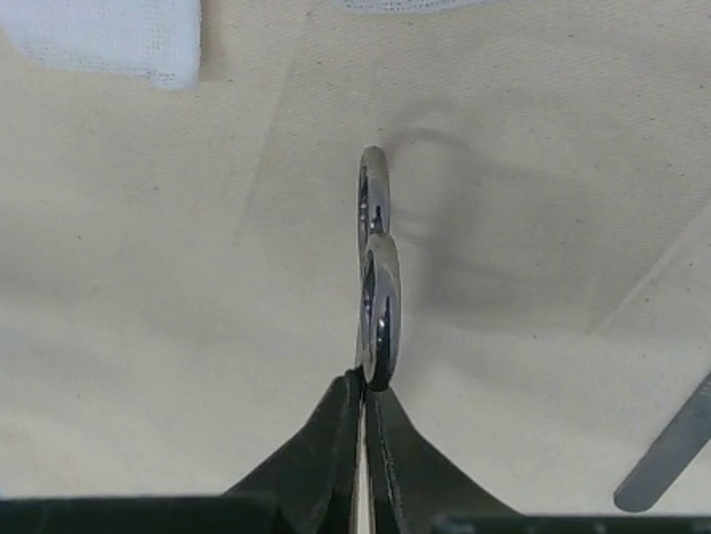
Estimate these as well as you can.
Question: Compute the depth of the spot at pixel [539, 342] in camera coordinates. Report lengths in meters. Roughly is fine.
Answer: 0.16 meters

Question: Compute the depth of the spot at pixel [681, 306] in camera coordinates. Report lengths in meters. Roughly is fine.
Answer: 0.14 meters

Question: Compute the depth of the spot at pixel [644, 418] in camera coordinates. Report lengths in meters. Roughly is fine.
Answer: 0.16 meters

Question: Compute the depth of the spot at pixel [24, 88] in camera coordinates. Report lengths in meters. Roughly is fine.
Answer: 0.15 meters

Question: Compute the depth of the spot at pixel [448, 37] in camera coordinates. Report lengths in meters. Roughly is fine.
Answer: 0.11 meters

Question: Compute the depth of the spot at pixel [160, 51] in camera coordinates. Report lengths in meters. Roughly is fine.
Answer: 0.13 meters

